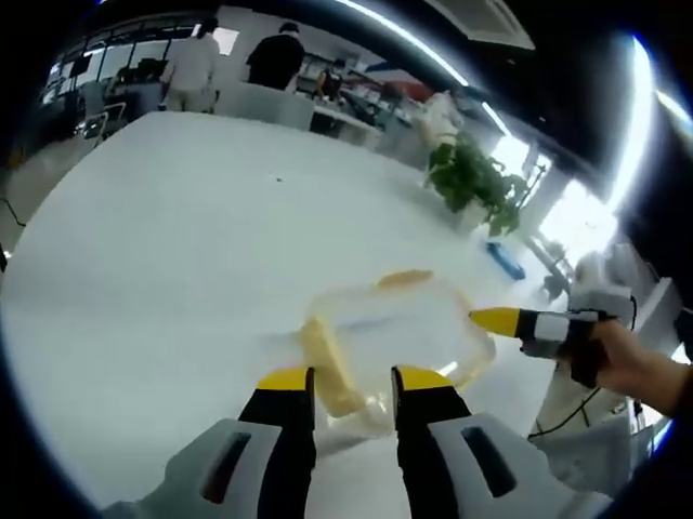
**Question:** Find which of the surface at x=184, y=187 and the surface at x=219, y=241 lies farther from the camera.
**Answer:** The surface at x=184, y=187 is the more distant one.

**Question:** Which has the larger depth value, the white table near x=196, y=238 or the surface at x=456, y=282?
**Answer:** I think the surface at x=456, y=282.

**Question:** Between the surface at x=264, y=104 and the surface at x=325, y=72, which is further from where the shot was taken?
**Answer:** Farther: the surface at x=325, y=72

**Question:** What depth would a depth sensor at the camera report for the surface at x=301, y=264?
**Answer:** It's roughly 27.8 cm from the lens.

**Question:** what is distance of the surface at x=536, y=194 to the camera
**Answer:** Maybe 304.2 cm.

